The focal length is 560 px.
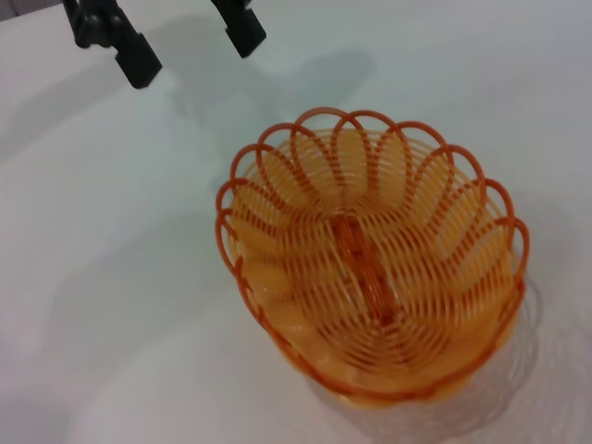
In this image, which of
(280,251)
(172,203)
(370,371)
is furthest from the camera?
(172,203)

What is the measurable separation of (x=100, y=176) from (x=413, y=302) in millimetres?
258

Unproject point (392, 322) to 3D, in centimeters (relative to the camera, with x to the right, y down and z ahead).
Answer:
(4.5, 5.0, 28.2)

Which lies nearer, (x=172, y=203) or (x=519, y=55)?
(x=172, y=203)

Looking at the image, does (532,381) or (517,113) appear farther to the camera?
(517,113)

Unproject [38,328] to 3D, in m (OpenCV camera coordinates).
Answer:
(-0.152, 0.061, 0.326)

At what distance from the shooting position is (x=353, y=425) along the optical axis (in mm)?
265

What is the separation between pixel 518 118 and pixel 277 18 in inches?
10.78

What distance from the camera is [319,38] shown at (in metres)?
0.53

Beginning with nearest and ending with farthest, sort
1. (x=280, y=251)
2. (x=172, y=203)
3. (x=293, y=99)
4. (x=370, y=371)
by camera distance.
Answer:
(x=370, y=371) < (x=280, y=251) < (x=172, y=203) < (x=293, y=99)

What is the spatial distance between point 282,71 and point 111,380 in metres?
0.31

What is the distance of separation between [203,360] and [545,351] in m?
0.17

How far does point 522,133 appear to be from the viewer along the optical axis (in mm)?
402

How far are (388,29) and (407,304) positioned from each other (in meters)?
0.33

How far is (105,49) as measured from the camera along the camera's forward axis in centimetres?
56.0

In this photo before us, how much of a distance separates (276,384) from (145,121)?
0.892 ft

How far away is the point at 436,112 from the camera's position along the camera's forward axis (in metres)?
0.43

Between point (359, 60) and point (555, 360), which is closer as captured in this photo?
point (555, 360)

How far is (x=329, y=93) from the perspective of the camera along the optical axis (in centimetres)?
46.5

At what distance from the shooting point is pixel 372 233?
12.29 inches

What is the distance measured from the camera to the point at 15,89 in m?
0.52

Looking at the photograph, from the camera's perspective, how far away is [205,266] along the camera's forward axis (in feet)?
1.13

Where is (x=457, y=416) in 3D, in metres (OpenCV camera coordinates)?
(0.072, 0.090, 0.263)
